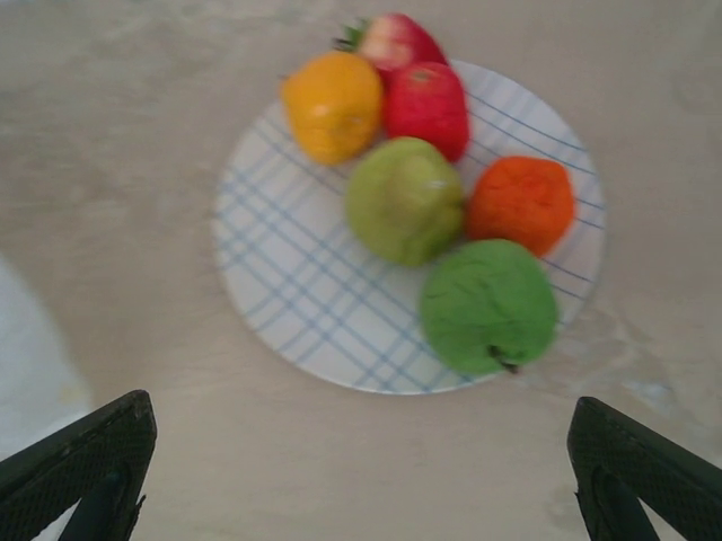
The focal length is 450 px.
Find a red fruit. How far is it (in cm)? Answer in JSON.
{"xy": [424, 107], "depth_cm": 26.1}
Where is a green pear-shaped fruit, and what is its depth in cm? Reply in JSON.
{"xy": [404, 196], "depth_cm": 21.4}
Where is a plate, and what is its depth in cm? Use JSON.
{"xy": [332, 307], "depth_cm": 27.8}
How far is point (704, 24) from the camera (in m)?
0.340
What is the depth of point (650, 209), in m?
0.288
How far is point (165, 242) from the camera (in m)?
0.313
